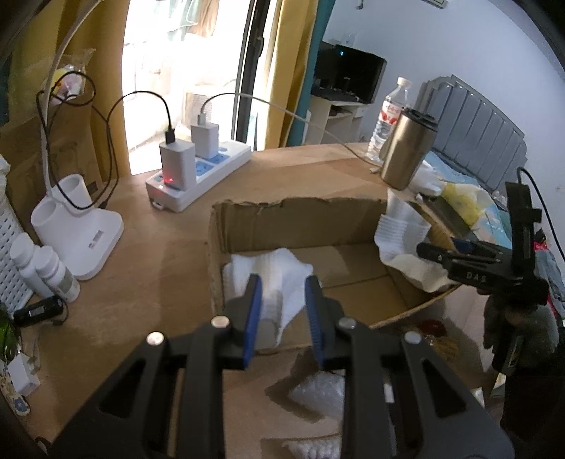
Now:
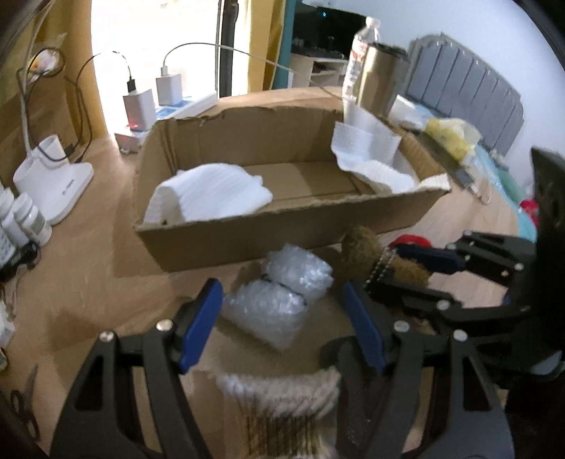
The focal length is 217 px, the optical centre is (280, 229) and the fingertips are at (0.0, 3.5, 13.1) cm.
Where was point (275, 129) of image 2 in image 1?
[326, 217]
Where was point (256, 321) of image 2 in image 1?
[323, 404]
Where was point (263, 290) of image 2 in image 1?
[328, 381]
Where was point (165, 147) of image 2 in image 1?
[219, 228]
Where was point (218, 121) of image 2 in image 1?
[276, 209]
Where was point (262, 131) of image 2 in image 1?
[315, 221]
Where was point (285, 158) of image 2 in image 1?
[330, 242]
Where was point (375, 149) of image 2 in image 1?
[408, 236]
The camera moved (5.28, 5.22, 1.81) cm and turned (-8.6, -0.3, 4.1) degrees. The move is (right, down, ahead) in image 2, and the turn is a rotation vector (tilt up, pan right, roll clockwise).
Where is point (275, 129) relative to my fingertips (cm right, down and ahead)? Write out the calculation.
Same point in image 1: (326, 217)
Lens distortion: small
Corrected for the turn = (326, 217) rotated by (8.6, 0.3, -4.1) degrees = (326, 180)
Shift in x = 326 − 275 = 51 px
Pixels from centre = 326 − 280 = 46 px
Depth = (focal length × move right − pixels from centre × move ahead) ÷ shift = (217 × 5.28 − 46 × 1.81) ÷ 51 = (1145.76 − 83.26) ÷ 51 = 1062.5 ÷ 51 = 20.8 cm
Right of the camera ≈ -0.5 cm
Down from the camera ≈ -10.3 cm
Offset = (right, down, depth) − fingertips = (-0.5, -10.3, 20.8) − (0.0, 3.5, 13.1) = (-0.5, -13.8, 7.7) cm
If I closed now, would that point be between the fingertips? no
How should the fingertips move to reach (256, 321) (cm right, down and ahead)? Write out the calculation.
Same point in image 1: (323, 404)
Lens distortion: too large to triangulate
Depth ≈ 11.5 cm
Right of the camera ≈ -1.4 cm
Down from the camera ≈ 5.2 cm
Offset = (right, down, depth) − fingertips = (-1.4, 5.2, 11.5) − (0.0, 3.5, 13.1) = (-1.4, 1.7, -1.6) cm
If I closed now, would that point be between the fingertips? maybe
